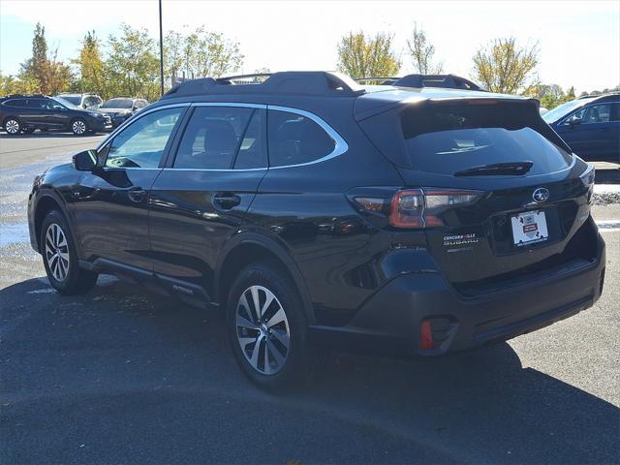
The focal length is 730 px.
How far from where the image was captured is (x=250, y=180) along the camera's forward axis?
4.26m

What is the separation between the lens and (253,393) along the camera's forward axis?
13.9 ft

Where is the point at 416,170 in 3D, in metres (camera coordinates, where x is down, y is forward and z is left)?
(-0.31, 3.60, -0.52)

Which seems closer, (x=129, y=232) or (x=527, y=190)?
(x=527, y=190)

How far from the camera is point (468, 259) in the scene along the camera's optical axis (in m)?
3.59

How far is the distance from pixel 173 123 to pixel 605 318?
346 cm

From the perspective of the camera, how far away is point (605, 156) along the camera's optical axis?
48.0 feet

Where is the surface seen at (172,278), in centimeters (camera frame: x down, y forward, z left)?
(31, 495, 93)

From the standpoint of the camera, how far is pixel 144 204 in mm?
5055

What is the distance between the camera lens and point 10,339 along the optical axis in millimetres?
5234

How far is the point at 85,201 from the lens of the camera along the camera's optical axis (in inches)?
228

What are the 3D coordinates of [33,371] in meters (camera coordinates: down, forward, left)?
(0.88, 4.64, 1.76)

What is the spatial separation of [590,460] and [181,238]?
108 inches

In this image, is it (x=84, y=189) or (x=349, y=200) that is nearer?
(x=349, y=200)

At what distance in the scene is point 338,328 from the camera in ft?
12.3

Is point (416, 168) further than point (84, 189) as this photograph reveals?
No

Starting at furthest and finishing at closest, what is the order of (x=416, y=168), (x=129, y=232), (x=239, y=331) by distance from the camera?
(x=129, y=232)
(x=239, y=331)
(x=416, y=168)

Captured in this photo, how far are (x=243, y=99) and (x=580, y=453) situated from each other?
9.17 feet

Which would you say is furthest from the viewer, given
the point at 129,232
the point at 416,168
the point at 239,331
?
the point at 129,232

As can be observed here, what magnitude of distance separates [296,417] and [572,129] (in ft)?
41.1

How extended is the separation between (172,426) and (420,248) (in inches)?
62.9

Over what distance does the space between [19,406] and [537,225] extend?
3.05 meters

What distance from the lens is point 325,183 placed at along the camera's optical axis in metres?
3.82
